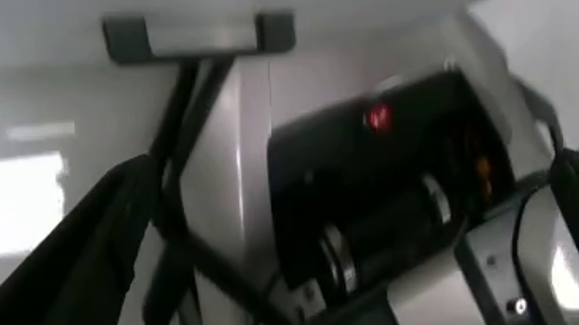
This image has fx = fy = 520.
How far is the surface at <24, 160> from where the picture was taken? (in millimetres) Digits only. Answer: 615
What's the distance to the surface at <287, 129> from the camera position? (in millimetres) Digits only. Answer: 494
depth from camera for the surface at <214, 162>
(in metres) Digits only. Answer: 0.484
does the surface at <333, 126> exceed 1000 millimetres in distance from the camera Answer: no
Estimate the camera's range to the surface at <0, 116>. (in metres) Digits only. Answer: 0.617
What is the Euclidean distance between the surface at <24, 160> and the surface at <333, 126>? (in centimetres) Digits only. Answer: 36.3
